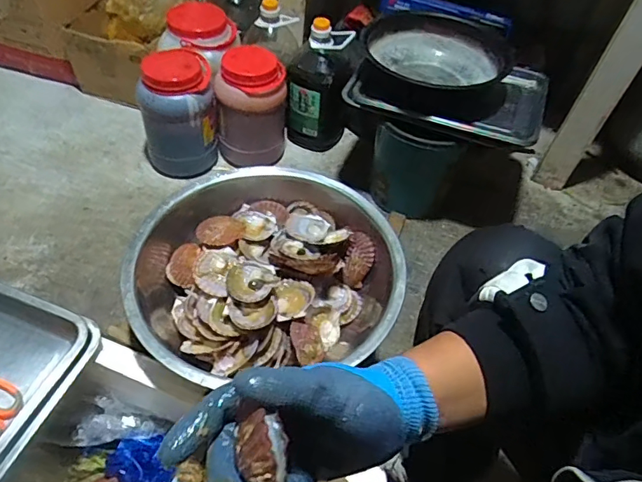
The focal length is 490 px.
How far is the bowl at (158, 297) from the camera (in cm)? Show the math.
Edges: (120, 277), (407, 277)
Real span ~ 42.0 cm
Apparent span = 407 - 120 = 287 px
Distance from the camera = focal length * real span / apparent span = 490 * 42.0 / 287 = 71.7 cm
